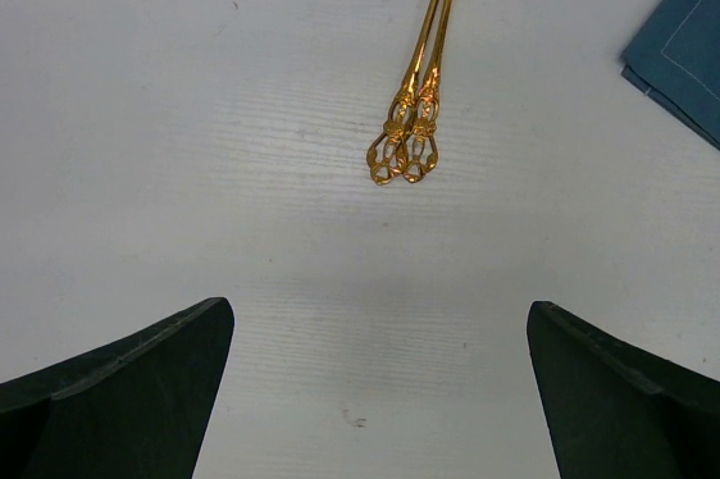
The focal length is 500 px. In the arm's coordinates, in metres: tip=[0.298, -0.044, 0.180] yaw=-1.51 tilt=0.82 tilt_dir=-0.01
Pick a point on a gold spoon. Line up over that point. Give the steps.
Gold spoon: pixel (413, 110)
Spot straight below the gripper: (370, 262)
Offset right in the picture ≈ 0.026 m
Offset up in the picture ≈ 0.094 m
Picture right, in the arm's axes = (cos(yaw), sin(yaw)) = (cos(-1.51), sin(-1.51)) = (0.061, -0.998)
Picture up, in the arm's axes = (-sin(yaw), cos(yaw)) = (0.998, 0.061)
Move = offset right * picture right + offset up * picture up = 0.026 * (0.061, -0.998) + 0.094 * (0.998, 0.061) = (0.095, -0.020) m
Goal = tip + move = (0.298, -0.044) + (0.095, -0.020) = (0.393, -0.064) m
Length of the move = sqrt(0.095^2 + (-0.020)^2) = 0.097 m
Lined up to begin with (within 0.02 m)? 0.097 >= 0.02, so no
